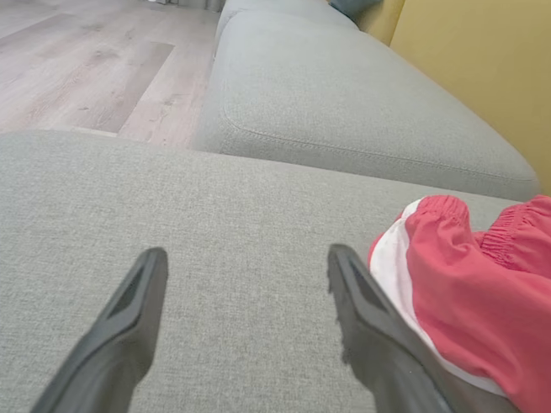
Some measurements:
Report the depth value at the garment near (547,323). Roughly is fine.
20 cm.
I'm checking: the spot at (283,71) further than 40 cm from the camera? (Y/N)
Y.
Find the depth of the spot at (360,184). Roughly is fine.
43 cm.
